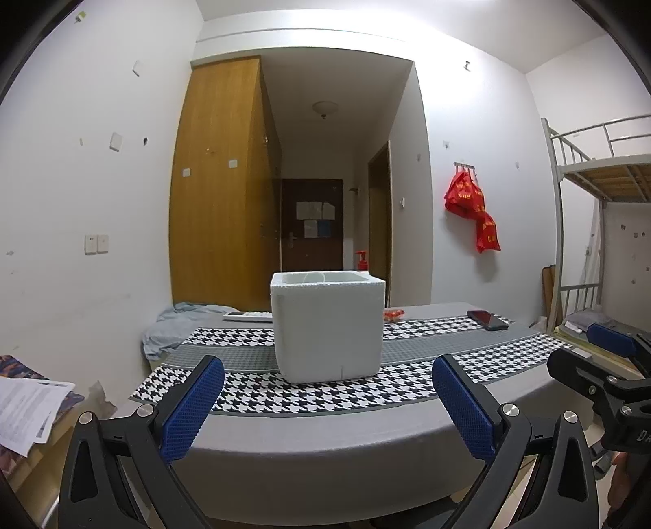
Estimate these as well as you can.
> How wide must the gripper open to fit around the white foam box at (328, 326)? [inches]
That'd be about 6.6 inches.
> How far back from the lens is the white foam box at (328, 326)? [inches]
Estimated at 14.4 inches.
